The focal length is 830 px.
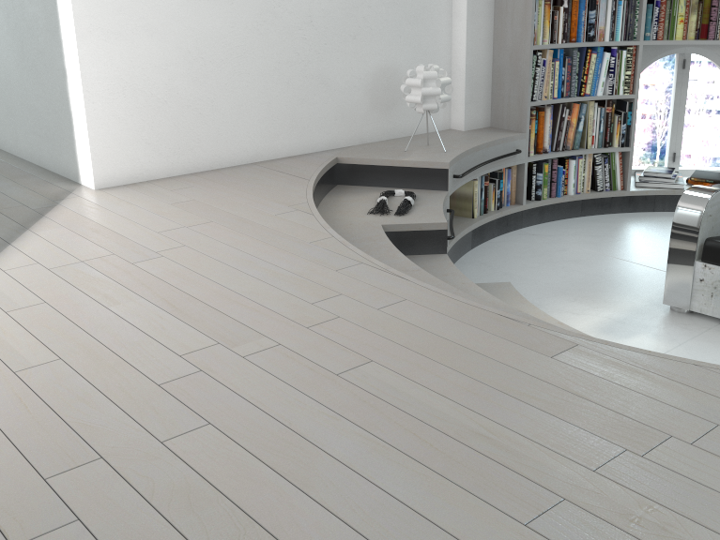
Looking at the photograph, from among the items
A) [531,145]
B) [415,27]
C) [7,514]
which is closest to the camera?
[7,514]

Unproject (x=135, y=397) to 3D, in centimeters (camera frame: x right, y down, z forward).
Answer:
(-59, 34, 222)

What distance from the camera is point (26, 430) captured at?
207cm

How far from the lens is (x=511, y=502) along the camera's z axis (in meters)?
1.74

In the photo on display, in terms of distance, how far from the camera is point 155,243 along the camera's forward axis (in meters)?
3.48

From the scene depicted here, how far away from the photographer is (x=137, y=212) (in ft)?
12.9

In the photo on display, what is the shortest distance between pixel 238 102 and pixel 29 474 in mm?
3199

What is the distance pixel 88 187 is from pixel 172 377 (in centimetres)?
237

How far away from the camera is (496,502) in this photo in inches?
68.5

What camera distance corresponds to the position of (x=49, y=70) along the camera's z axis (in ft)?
14.6

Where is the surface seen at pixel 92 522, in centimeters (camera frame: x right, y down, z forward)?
(-54, 51, 172)

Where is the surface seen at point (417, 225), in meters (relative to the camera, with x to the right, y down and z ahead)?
(0.30, -0.23, 4.30)

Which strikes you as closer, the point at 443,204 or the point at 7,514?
the point at 7,514

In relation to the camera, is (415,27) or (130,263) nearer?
(130,263)

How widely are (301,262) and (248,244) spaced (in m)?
0.34

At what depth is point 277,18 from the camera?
478 centimetres

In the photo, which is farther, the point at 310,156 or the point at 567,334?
the point at 310,156

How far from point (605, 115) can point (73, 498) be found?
5144 mm

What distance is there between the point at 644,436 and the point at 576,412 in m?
0.18

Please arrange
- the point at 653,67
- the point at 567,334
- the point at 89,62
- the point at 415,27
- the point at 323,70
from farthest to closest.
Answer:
the point at 653,67 → the point at 415,27 → the point at 323,70 → the point at 89,62 → the point at 567,334

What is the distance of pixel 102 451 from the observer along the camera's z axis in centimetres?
197

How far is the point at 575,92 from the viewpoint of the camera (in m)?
5.89

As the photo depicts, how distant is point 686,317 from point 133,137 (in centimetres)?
308
